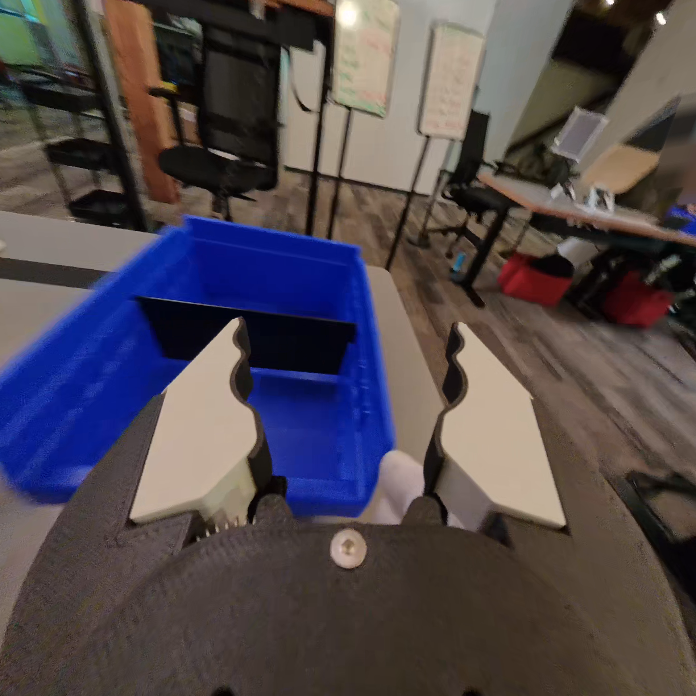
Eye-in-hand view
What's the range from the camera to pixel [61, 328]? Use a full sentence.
Pixel [61, 328] has a depth from the camera of 0.183 m.
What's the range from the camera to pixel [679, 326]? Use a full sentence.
Pixel [679, 326] has a depth from the camera of 2.648 m.
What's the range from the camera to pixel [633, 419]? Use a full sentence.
Pixel [633, 419] has a depth from the camera of 1.553 m.
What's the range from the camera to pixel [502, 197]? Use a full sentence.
Pixel [502, 197] has a depth from the camera of 1.949 m.
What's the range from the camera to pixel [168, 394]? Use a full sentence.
Pixel [168, 394] has a depth from the camera of 0.086 m.
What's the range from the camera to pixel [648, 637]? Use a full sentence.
Pixel [648, 637] has a depth from the camera of 0.044 m.
